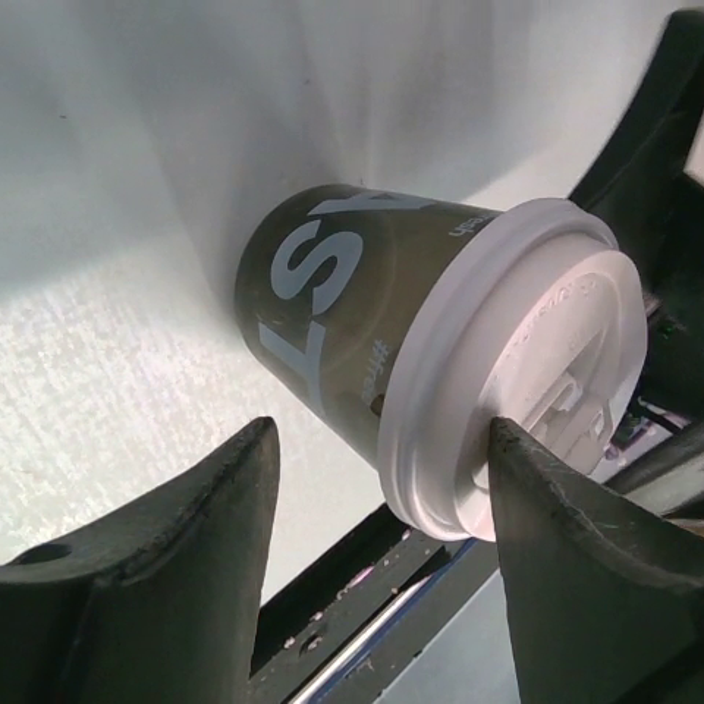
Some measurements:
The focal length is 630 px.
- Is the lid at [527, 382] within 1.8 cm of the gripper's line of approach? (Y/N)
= N
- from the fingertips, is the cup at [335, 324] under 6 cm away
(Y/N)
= Y
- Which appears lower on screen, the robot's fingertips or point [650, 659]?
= point [650, 659]
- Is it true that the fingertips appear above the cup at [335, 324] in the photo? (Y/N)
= N
